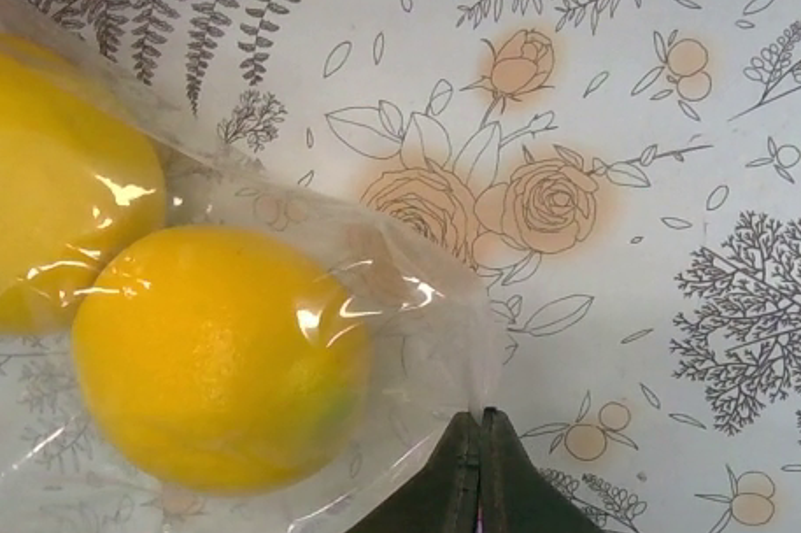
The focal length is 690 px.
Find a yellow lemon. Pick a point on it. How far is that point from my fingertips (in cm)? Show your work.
Where the fingertips would meet: pixel (481, 427), depth: about 14.9 cm
Yellow lemon: pixel (225, 348), depth: about 16.0 cm
Ahead = object depth - fingertip depth = 16.0 - 14.9 = 1.1 cm
Right of the fingertips: about -6.0 cm
Down from the fingertips: about -1.7 cm
Straight-line distance = sqrt(ahead^2 + right^2 + down^2) = sqrt(1.1^2 + (-6.0)^2 + (-1.7)^2) = 6.3 cm
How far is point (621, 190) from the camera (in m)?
0.186
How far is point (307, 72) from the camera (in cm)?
20.5
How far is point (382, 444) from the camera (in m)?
0.204
